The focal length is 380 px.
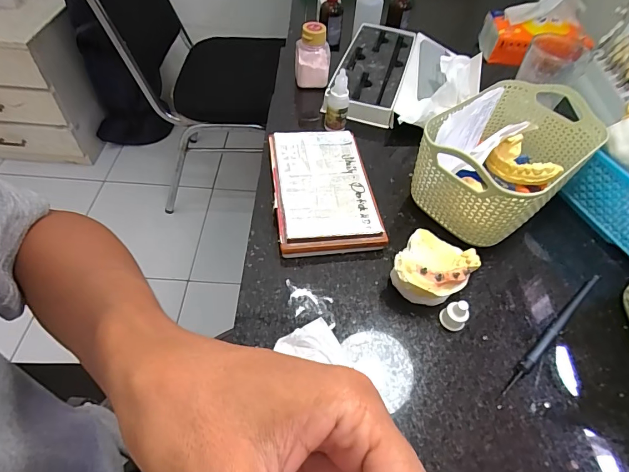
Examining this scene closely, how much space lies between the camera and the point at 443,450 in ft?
0.835

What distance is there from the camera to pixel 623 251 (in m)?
0.366

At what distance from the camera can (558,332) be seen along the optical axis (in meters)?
0.307

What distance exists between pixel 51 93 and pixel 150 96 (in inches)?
18.38

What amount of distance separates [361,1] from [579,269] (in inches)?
22.12

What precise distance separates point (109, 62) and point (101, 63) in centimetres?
3.3

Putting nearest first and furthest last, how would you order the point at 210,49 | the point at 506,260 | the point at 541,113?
the point at 506,260, the point at 541,113, the point at 210,49

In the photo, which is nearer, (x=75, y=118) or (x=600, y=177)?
(x=600, y=177)

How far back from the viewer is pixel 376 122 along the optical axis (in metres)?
0.464

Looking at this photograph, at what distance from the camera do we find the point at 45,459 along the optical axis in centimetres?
22.7

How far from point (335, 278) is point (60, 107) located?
1.362m

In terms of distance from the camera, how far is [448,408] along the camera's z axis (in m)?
0.270

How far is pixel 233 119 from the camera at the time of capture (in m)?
1.042

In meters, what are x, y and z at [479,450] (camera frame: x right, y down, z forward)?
(0.112, 0.145, 0.255)

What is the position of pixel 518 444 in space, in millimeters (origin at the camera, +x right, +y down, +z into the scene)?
(140, 143, 259)

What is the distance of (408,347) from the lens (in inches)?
11.68

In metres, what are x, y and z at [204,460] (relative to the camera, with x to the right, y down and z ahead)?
(-0.033, 0.066, 0.112)

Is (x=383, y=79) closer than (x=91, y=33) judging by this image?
Yes

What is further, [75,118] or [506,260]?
[75,118]

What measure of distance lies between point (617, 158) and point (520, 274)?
0.469ft

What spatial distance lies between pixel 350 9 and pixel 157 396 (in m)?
0.730

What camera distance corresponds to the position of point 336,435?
126 millimetres

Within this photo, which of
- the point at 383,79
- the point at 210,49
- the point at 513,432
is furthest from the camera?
the point at 210,49
